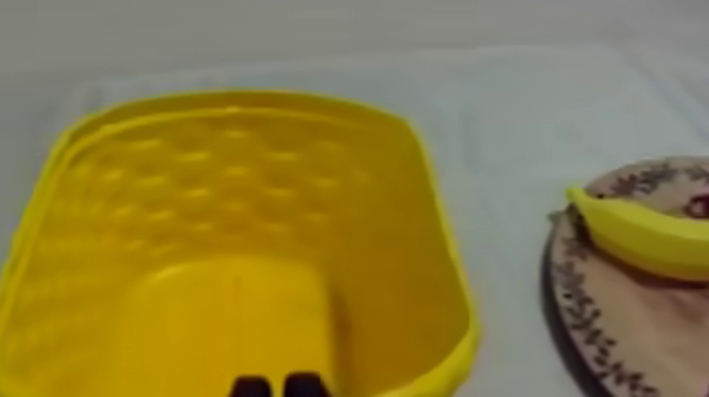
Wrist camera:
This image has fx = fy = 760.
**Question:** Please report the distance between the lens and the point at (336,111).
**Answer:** 42.6 cm

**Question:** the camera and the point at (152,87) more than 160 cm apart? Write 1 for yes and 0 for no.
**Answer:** 0

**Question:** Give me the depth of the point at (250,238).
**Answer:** 47.0 cm

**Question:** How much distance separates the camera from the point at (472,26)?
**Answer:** 74.4 cm

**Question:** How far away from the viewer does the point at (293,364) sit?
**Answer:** 40.9 cm

